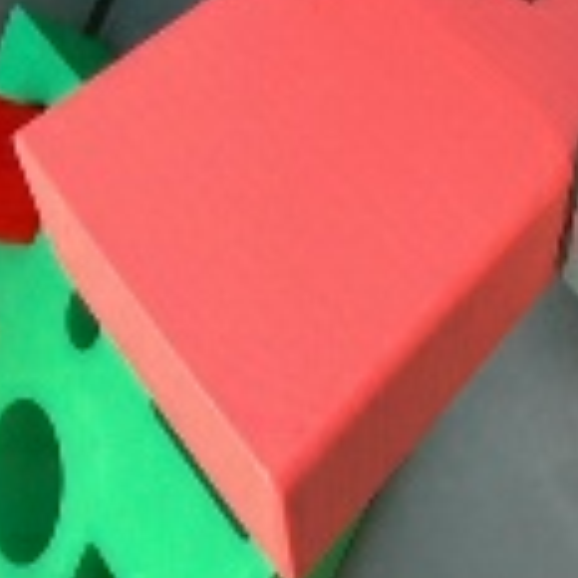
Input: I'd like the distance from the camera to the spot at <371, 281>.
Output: approximately 11.3 centimeters
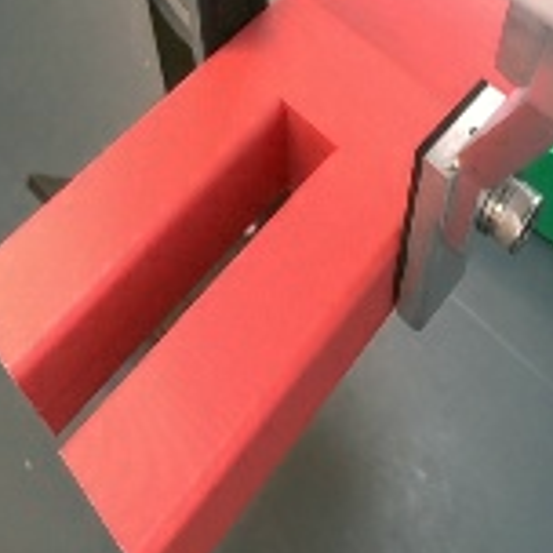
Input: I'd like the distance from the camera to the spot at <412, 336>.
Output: approximately 31.4 centimeters
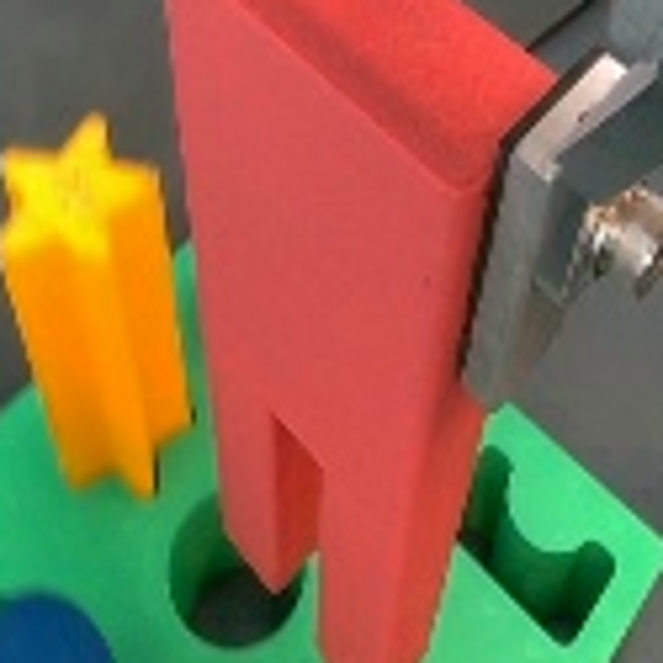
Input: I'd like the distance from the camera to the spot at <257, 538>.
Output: approximately 23.0 centimeters
